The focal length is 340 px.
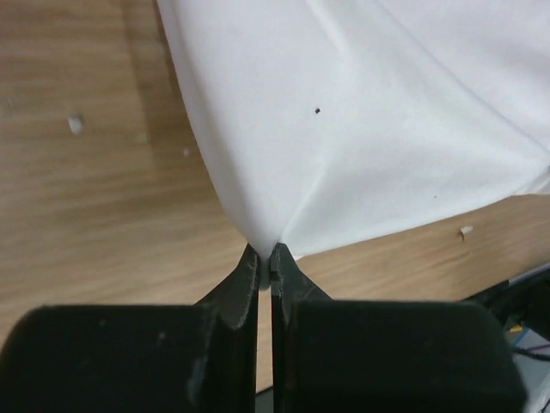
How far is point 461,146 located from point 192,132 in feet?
0.538

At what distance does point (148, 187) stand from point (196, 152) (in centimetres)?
2.7

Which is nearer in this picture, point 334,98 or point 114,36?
point 114,36

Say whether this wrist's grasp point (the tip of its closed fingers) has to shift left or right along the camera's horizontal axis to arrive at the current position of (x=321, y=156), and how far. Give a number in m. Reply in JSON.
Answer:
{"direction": "right", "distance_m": 0.027}

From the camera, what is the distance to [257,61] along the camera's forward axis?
142mm

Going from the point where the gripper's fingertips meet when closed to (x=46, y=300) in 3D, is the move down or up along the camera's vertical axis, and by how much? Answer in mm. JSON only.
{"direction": "down", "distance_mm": 24}

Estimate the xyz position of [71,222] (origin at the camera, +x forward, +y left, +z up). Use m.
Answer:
(0.144, 0.088, -0.006)

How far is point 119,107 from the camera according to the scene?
0.133 metres

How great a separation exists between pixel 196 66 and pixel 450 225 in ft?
0.779

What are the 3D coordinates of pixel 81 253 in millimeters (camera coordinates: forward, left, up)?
(151, 88, -20)

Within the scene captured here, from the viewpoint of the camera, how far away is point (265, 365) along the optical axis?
11.8 cm

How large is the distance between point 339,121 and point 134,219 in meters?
0.110

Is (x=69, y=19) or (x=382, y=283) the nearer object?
(x=69, y=19)

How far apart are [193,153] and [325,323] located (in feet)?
0.441

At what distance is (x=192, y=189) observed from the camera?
0.162 m

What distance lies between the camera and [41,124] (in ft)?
0.408

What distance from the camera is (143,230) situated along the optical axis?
16.0 cm

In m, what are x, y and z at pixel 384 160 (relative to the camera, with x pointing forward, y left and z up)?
(0.191, -0.062, 0.027)

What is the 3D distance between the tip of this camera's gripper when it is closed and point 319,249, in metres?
0.053

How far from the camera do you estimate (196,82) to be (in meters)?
0.135

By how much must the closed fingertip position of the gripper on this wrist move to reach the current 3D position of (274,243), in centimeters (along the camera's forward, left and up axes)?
(-0.4, -0.3, 0.3)

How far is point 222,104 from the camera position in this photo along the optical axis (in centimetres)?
14.2

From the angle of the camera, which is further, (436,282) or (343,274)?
(436,282)

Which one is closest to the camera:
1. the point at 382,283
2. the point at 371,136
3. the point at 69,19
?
the point at 69,19

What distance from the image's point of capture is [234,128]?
0.149 meters

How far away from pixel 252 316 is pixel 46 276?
12.5 centimetres

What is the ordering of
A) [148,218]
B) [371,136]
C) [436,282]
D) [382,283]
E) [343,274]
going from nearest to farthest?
[148,218]
[371,136]
[343,274]
[382,283]
[436,282]
